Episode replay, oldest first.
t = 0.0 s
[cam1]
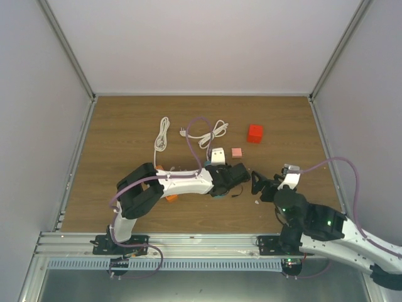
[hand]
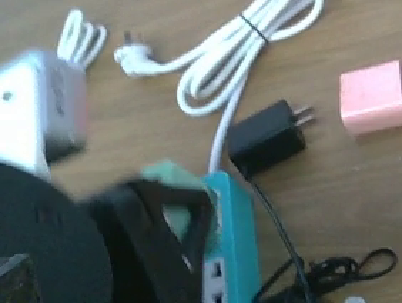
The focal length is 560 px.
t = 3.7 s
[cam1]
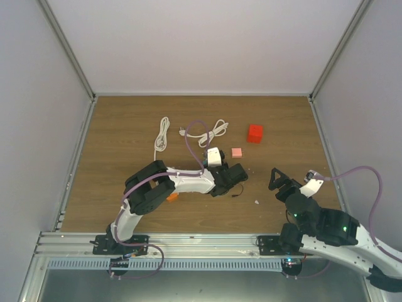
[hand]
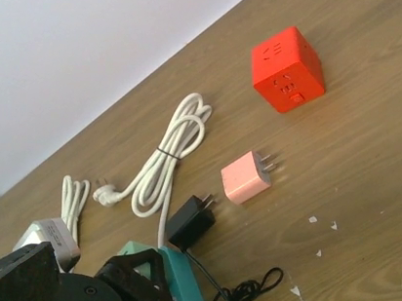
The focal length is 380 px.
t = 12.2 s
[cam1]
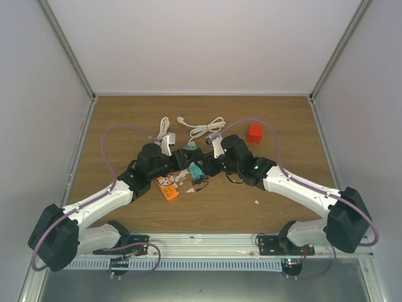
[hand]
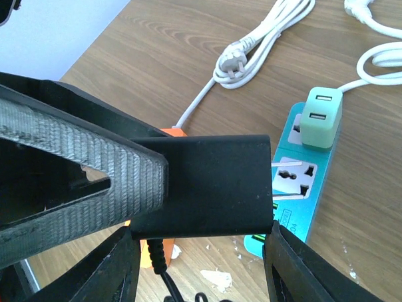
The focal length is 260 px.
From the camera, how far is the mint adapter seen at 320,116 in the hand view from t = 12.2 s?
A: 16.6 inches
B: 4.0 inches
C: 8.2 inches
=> C: 8.2 inches
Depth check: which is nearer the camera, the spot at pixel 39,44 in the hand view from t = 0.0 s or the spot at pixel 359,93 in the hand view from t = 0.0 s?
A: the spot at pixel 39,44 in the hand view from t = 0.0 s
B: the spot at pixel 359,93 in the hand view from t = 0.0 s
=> B: the spot at pixel 359,93 in the hand view from t = 0.0 s
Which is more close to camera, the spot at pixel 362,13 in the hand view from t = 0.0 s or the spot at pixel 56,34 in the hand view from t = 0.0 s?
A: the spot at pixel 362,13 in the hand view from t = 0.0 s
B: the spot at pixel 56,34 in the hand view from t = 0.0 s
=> A: the spot at pixel 362,13 in the hand view from t = 0.0 s
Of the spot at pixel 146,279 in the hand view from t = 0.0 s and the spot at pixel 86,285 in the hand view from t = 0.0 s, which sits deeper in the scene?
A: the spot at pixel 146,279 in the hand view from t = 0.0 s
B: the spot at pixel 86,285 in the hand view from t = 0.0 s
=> A: the spot at pixel 146,279 in the hand view from t = 0.0 s
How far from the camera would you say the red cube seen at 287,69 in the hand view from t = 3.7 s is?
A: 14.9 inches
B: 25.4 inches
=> A: 14.9 inches
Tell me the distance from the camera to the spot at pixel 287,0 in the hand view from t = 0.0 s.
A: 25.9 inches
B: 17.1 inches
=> B: 17.1 inches
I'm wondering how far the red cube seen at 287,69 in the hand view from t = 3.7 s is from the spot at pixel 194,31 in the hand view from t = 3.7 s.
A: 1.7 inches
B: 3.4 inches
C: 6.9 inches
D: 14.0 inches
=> D: 14.0 inches
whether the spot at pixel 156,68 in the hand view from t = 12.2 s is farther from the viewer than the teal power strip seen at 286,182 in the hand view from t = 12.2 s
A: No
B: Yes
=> B: Yes
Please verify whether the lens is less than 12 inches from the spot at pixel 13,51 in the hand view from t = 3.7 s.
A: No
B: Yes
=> A: No
